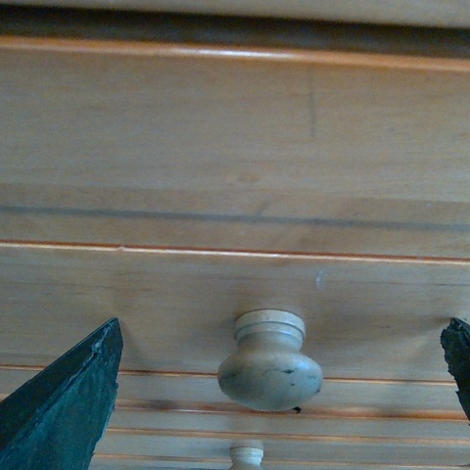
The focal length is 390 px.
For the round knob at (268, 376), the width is 2 centimeters.
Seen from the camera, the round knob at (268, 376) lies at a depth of 8 centimeters.
